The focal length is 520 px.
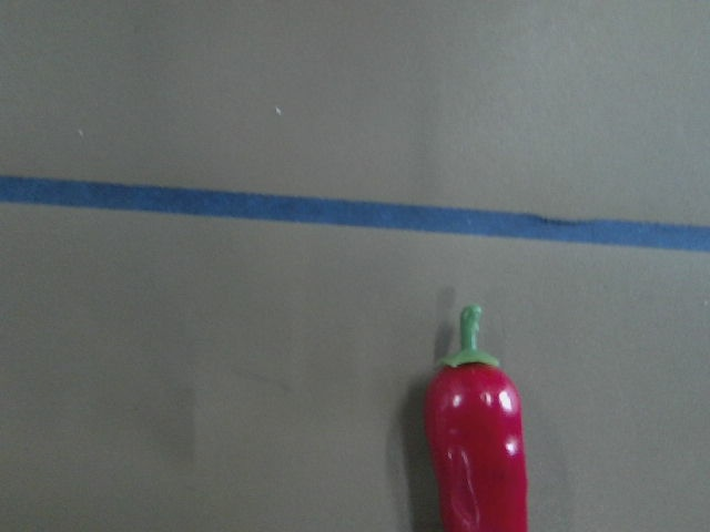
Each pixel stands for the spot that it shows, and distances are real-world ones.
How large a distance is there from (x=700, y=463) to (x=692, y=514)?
0.064 feet

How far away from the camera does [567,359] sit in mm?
195

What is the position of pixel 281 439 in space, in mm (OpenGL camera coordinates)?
(-27, -62, -188)

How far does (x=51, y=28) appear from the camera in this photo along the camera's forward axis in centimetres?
19.0

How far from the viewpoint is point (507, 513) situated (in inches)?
6.43

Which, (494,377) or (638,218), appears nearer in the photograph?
(494,377)

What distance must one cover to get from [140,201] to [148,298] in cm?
3.6

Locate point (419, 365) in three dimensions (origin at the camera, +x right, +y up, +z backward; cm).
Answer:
(2.4, -3.6, -19.1)

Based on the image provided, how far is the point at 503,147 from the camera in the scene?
0.649 ft

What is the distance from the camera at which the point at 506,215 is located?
197mm

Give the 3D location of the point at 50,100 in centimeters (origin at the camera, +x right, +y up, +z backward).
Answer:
(-11.2, 6.2, -18.9)

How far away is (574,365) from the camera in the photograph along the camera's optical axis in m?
0.195

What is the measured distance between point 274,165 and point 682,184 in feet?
0.518

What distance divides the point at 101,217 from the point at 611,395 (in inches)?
7.92

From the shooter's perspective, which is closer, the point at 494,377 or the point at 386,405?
the point at 494,377

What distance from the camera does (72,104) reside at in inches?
7.45

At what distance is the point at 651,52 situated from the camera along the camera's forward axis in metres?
0.202

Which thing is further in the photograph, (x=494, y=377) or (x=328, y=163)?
(x=328, y=163)

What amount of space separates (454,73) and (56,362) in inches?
7.18

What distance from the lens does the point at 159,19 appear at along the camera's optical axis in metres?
0.192

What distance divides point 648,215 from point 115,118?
0.671 ft
